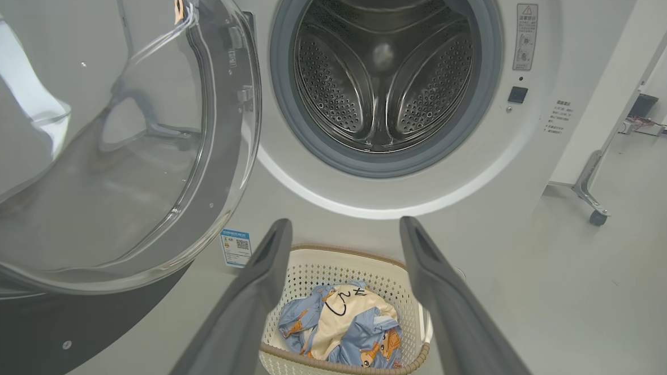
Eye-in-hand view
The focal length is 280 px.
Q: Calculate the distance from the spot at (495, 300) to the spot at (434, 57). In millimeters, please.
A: 568 millimeters.
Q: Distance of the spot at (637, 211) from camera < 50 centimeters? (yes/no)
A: No.
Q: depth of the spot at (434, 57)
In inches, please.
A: 15 inches.
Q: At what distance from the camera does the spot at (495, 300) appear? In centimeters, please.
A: 65 centimeters.
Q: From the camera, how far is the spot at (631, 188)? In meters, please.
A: 1.24 meters.
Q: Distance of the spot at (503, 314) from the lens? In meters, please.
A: 0.62 meters.
